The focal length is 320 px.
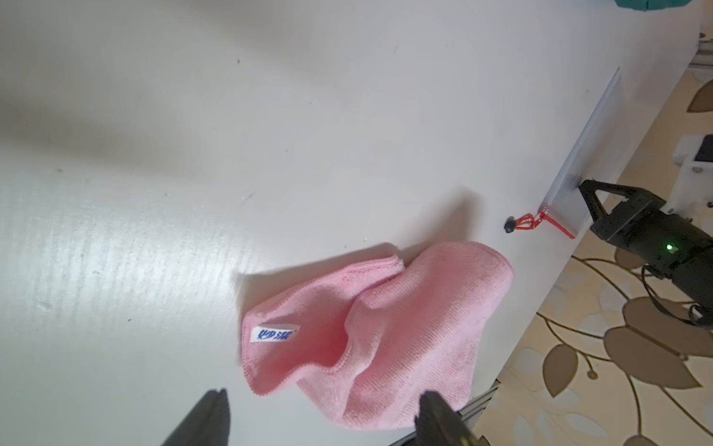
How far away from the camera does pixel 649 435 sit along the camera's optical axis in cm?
64.9

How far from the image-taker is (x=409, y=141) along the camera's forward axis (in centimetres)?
21.4

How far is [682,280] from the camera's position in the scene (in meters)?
0.41

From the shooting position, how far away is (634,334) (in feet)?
2.23

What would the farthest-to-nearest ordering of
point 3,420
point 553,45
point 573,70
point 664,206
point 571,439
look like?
1. point 571,439
2. point 664,206
3. point 573,70
4. point 553,45
5. point 3,420

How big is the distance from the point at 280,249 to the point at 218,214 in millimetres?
44

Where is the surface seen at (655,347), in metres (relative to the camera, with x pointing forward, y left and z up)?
(0.660, -0.555, -0.219)

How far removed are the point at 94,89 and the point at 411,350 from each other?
0.21 m

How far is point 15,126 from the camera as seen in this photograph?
0.09 m

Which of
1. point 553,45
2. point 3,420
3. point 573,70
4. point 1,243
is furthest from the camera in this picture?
point 573,70

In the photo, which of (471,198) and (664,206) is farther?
(664,206)

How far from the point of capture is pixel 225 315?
17.2 cm

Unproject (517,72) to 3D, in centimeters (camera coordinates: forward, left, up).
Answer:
(26.3, -12.3, 10.9)

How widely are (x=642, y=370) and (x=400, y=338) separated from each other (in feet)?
2.30

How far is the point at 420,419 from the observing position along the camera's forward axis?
3.75 inches

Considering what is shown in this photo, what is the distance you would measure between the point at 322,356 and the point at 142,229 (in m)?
0.14

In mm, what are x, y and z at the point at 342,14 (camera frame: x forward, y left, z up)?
(145, 7, 88)

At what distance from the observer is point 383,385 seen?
21.8cm

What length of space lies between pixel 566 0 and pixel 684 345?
2.210 feet

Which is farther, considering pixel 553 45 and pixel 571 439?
pixel 571 439

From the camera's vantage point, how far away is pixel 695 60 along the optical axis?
645 millimetres

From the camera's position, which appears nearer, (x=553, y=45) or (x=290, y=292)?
(x=290, y=292)

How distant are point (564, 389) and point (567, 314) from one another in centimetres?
15.0
